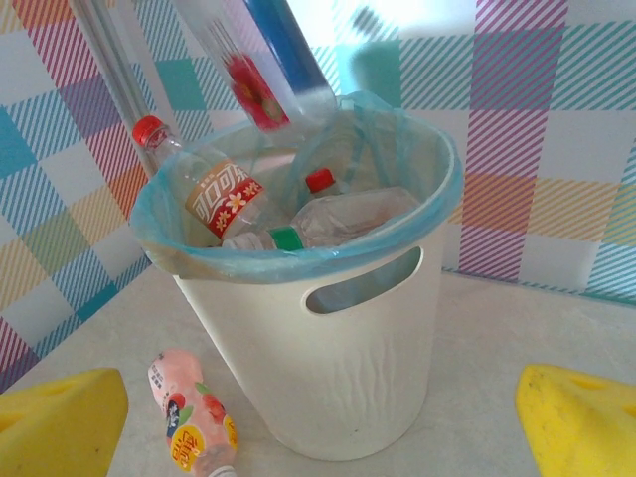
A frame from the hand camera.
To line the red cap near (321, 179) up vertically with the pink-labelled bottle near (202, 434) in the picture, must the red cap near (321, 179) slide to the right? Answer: no
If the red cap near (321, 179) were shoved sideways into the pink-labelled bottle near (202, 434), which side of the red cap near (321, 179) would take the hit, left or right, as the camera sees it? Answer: left
